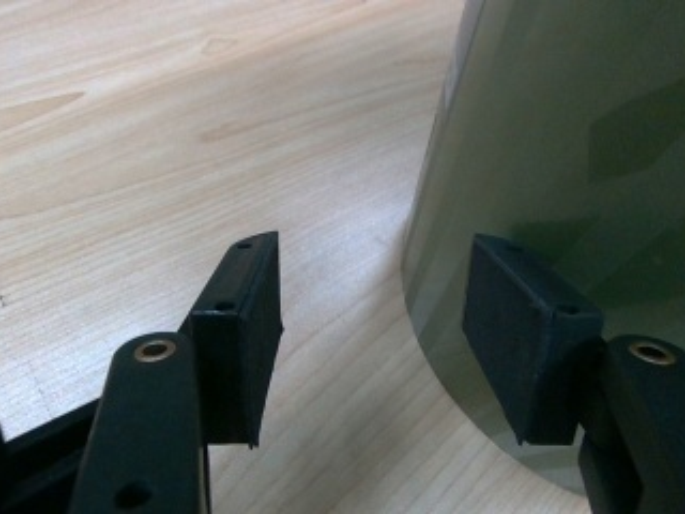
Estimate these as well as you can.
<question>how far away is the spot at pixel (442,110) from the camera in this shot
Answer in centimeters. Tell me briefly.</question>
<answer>Around 12.4 centimeters.</answer>
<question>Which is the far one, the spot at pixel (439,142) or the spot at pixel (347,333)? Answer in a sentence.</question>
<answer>The spot at pixel (347,333) is further away.</answer>
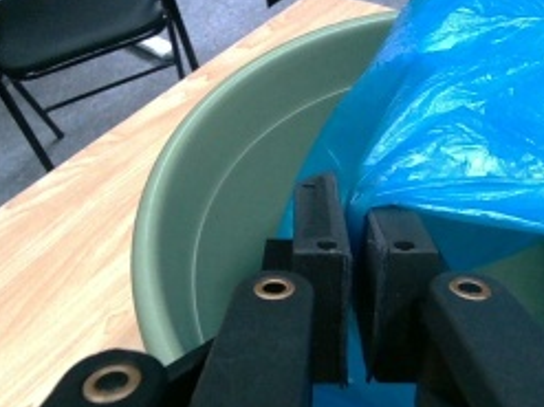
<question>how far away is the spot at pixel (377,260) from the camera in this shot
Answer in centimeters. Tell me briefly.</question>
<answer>Around 7.9 centimeters.</answer>
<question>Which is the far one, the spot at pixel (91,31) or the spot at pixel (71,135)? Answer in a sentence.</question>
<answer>The spot at pixel (71,135) is further away.</answer>
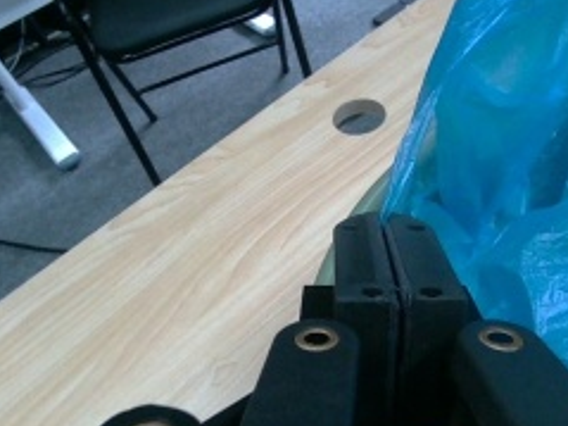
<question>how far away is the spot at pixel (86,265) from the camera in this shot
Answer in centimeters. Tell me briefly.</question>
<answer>Around 44.6 centimeters.</answer>
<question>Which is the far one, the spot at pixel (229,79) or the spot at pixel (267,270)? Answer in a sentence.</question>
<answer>The spot at pixel (229,79) is further away.</answer>
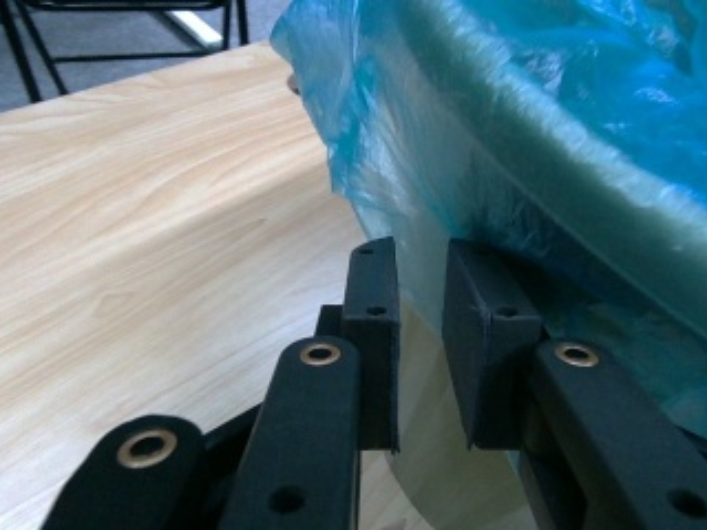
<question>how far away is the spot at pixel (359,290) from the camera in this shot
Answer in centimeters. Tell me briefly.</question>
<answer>Around 8.7 centimeters.</answer>
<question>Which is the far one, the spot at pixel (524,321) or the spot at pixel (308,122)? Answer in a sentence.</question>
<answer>The spot at pixel (308,122) is further away.</answer>
